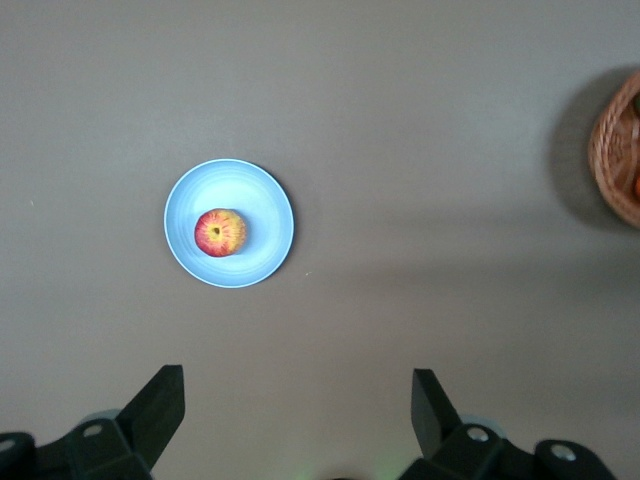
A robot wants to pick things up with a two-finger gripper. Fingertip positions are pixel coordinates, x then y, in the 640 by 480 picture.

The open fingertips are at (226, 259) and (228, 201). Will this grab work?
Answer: Yes

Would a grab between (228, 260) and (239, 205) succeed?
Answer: Yes

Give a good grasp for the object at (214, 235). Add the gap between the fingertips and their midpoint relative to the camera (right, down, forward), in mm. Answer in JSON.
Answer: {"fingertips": [[208, 204], [238, 256]], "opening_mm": 90, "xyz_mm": [-150, -20, 585]}

